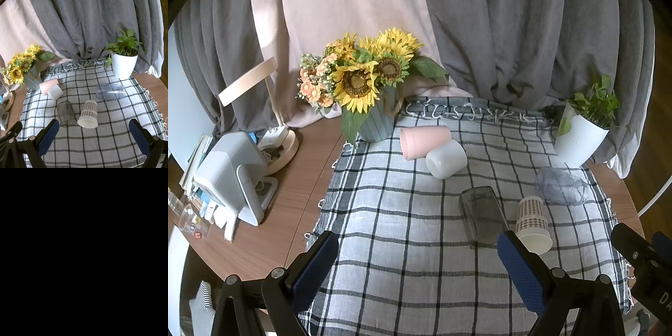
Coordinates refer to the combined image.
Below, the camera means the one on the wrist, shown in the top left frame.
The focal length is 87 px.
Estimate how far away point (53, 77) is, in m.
0.546
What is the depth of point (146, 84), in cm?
44.0
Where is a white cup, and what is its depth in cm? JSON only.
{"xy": [55, 92], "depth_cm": 38.7}
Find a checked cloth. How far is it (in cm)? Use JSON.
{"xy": [92, 146], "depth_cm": 27.5}
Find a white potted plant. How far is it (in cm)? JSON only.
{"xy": [125, 64], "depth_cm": 38.3}
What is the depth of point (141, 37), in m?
0.349
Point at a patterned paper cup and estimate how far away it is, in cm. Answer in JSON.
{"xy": [88, 113], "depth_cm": 29.0}
